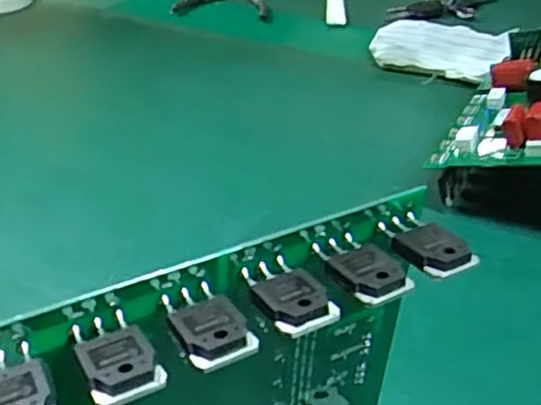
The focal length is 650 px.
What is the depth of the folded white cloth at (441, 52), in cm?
62.6
